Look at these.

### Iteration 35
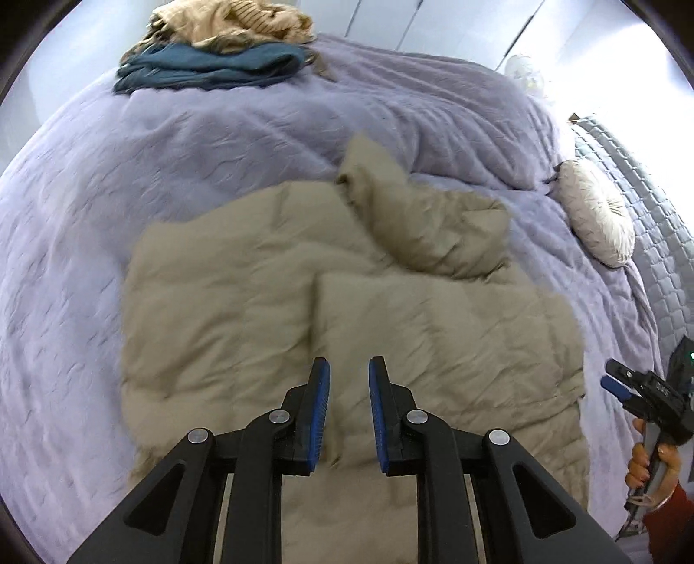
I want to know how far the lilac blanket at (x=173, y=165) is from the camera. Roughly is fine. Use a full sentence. The z-distance from the camera to the lilac blanket at (x=173, y=165) is 7 inches.

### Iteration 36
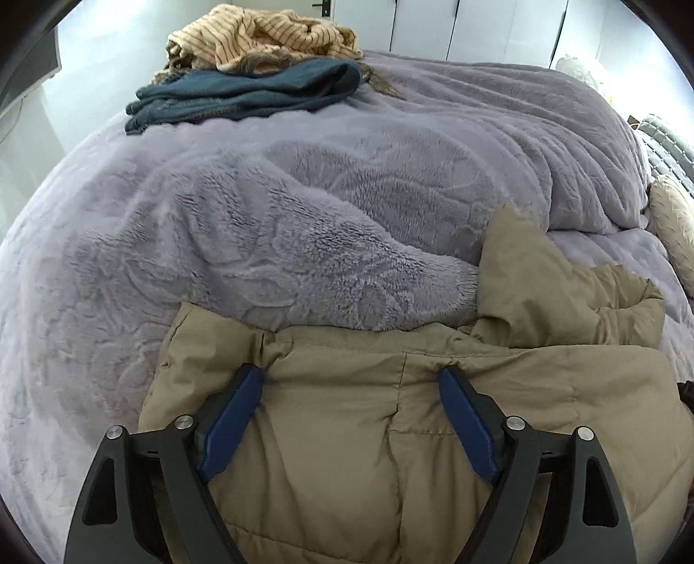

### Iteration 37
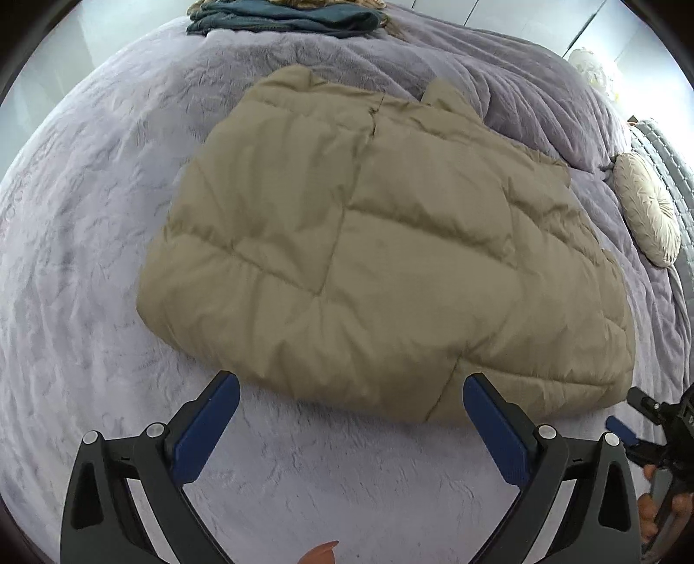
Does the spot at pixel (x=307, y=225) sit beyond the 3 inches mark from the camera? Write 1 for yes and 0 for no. 1
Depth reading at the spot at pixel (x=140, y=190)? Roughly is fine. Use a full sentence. The distance from the camera to the spot at pixel (x=140, y=190) is 7 inches.
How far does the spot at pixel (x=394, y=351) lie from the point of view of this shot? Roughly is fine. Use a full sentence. The camera sees the spot at pixel (x=394, y=351) at a depth of 5 inches.
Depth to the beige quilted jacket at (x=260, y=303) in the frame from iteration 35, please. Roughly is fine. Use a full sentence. From the lens, the beige quilted jacket at (x=260, y=303) in the frame from iteration 35 is about 7 inches away.
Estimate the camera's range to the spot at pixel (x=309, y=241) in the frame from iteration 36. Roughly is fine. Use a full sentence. The camera depth at the spot at pixel (x=309, y=241) in the frame from iteration 36 is 4 inches.
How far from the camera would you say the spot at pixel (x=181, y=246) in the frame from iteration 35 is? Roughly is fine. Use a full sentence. Relative to the camera, the spot at pixel (x=181, y=246) in the frame from iteration 35 sits at a depth of 6 inches.
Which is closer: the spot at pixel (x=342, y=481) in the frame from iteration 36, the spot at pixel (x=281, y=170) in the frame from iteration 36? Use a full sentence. When the spot at pixel (x=342, y=481) in the frame from iteration 36 and the spot at pixel (x=281, y=170) in the frame from iteration 36 are compared by distance to the camera, the closer is the spot at pixel (x=342, y=481) in the frame from iteration 36.
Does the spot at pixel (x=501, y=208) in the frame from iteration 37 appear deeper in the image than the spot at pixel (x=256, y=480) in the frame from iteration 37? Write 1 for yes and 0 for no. 1
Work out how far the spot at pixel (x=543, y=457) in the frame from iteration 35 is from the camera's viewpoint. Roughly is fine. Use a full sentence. From where the picture was taken, the spot at pixel (x=543, y=457) in the frame from iteration 35 is about 8 inches away.
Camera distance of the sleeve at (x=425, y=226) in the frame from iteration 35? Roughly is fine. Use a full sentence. In camera coordinates, the sleeve at (x=425, y=226) in the frame from iteration 35 has a depth of 10 inches.
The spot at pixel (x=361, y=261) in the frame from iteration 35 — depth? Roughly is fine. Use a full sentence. By my estimate, the spot at pixel (x=361, y=261) in the frame from iteration 35 is 9 inches from the camera.
